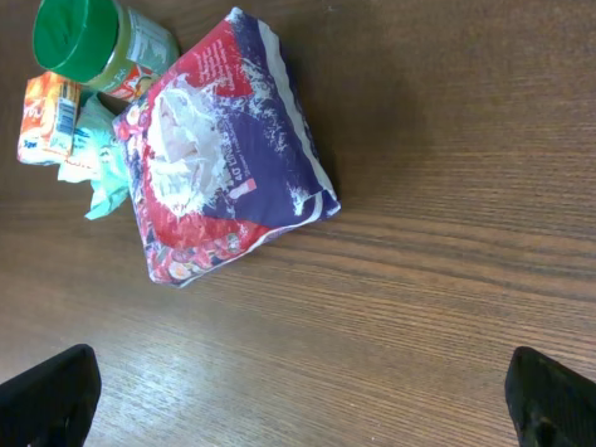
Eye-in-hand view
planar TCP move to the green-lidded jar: 13 cm left, 6 cm up
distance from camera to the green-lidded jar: 28 cm
